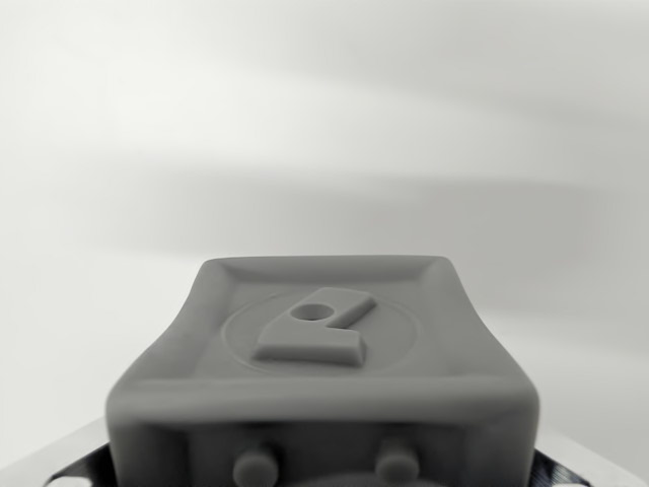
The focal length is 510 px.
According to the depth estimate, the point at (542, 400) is 241 mm from the camera.
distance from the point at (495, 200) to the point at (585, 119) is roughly 46 mm
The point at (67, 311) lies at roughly 231 mm from the camera.
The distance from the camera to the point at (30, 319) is 233 mm.
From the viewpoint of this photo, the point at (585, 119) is 206 mm away.
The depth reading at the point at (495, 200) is 215 mm.
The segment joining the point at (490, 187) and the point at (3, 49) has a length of 201 mm.
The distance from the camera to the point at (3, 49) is 201 mm.
